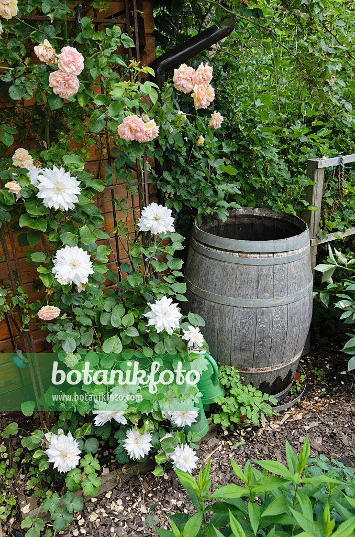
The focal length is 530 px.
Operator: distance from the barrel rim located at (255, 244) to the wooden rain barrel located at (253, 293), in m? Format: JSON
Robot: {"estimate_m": 0.26}
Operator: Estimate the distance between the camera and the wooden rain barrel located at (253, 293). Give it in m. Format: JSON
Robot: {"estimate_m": 2.71}
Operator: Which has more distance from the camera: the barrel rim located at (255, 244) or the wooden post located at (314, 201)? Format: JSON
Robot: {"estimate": "wooden post"}
